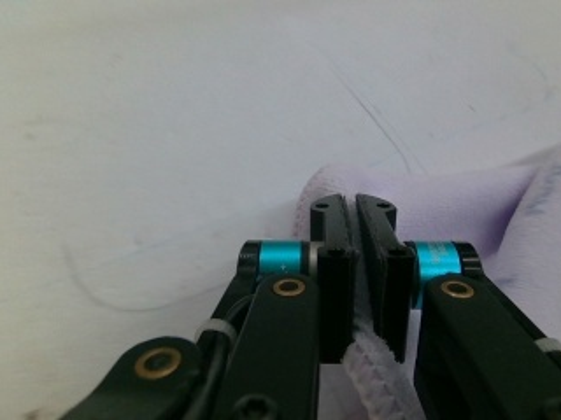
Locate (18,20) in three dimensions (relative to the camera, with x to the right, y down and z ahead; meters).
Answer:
(-0.139, -0.101, 0.213)

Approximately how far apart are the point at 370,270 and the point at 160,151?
0.386 ft

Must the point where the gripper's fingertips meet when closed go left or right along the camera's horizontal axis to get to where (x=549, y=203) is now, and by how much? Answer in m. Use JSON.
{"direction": "right", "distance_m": 0.066}

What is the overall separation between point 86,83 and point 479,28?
0.252 metres

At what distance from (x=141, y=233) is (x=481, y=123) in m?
0.178

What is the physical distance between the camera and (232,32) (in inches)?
8.87

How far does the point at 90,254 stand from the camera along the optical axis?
0.459ft

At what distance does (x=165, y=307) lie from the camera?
13.1 cm

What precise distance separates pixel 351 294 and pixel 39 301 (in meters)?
0.106

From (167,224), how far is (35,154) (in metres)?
0.065

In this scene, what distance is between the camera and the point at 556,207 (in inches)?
4.39

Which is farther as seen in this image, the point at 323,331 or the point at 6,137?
the point at 6,137

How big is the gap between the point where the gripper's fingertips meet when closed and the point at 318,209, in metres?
0.020

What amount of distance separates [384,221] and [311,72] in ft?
0.479

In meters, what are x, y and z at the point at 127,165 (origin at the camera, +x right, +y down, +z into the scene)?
(-0.063, -0.019, 0.164)

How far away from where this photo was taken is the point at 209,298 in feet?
0.438

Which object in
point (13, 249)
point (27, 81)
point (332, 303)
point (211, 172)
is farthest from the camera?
point (27, 81)

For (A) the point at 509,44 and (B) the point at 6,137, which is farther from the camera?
(A) the point at 509,44

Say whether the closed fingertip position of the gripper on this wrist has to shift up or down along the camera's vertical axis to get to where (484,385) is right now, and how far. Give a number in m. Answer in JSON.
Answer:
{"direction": "down", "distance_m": 0.016}

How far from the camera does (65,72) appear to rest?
0.193 metres

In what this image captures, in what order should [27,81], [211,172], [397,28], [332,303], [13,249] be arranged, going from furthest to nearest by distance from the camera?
1. [397,28]
2. [27,81]
3. [211,172]
4. [13,249]
5. [332,303]

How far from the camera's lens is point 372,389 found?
0.261 feet

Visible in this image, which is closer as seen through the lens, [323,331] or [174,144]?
[323,331]

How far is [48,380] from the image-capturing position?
0.383 feet

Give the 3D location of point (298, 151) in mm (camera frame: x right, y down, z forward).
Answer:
(9, -27, 175)

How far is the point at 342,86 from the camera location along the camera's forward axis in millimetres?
205

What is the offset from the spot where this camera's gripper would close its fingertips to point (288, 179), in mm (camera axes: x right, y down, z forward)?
(-16, -21, 53)
